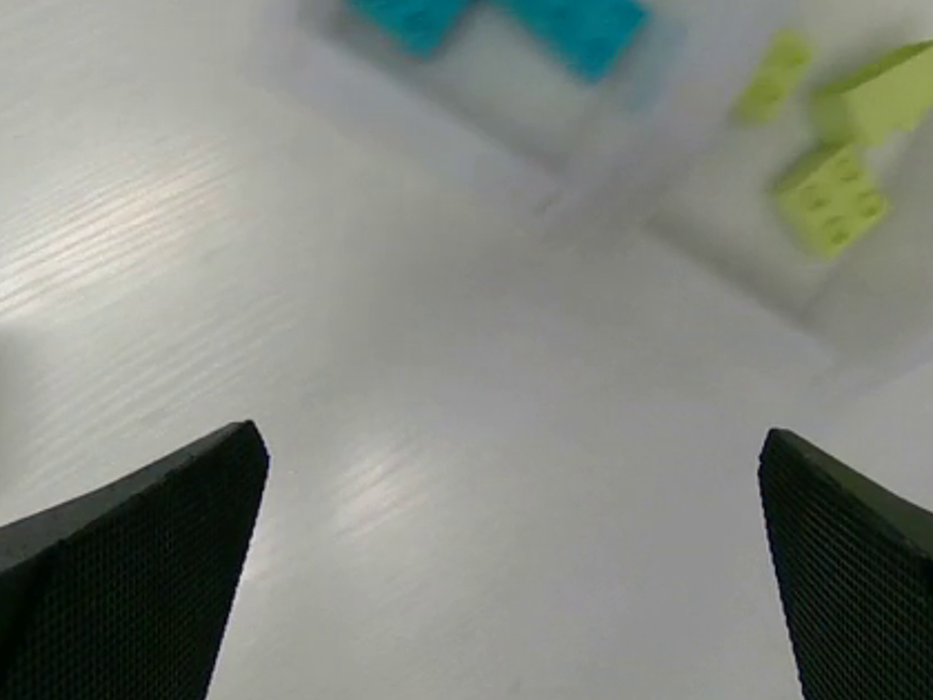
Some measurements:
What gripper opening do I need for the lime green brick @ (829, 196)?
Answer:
about 3.3 cm
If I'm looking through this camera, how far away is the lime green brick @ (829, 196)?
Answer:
about 32.6 cm
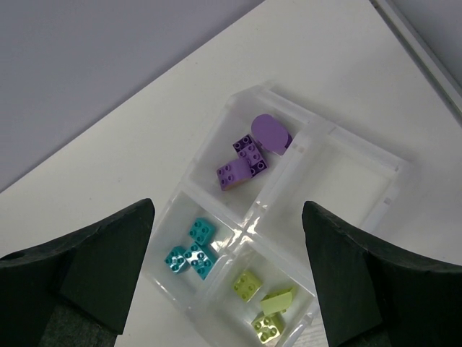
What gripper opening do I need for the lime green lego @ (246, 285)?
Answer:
about 3.1 cm
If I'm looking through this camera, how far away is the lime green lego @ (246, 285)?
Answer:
about 40.6 cm
